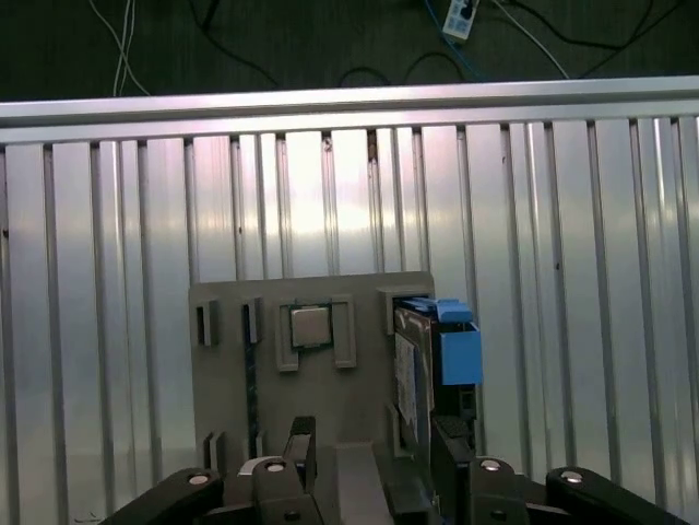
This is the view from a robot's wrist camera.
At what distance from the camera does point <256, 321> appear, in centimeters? I'd estimate 34 cm.
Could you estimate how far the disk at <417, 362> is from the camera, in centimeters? Roughly 25 cm from the viewpoint.
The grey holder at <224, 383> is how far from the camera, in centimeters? The depth is 36 cm.
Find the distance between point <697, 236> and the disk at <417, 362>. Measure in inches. The distance is about 13 in.
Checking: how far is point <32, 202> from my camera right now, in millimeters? 367 mm or so.
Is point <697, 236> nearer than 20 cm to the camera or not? No
